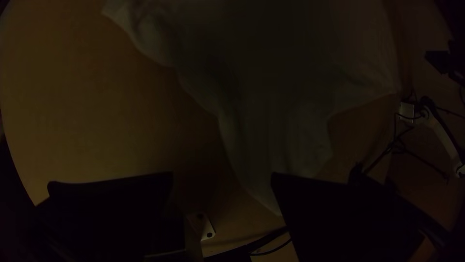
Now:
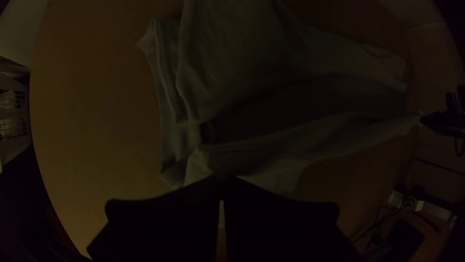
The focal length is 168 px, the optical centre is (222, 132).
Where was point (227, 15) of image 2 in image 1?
out of view
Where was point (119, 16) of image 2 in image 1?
out of view
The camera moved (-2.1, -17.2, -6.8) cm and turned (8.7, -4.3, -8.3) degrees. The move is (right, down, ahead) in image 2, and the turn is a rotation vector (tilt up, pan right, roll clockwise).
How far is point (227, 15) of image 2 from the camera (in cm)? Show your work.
In image 1: out of view, so can't triangulate
Depth: about 13.7 cm
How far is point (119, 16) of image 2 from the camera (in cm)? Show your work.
In image 1: out of view, so can't triangulate
Depth: about 17.5 cm
